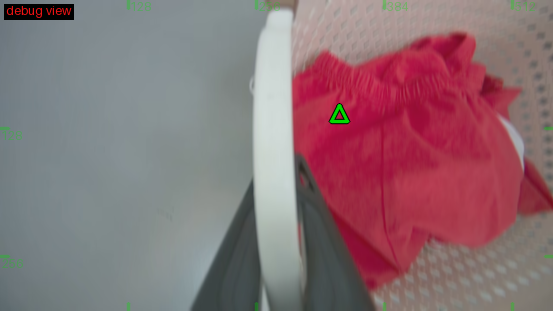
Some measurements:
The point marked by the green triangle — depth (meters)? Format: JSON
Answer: {"value_m": 0.148}
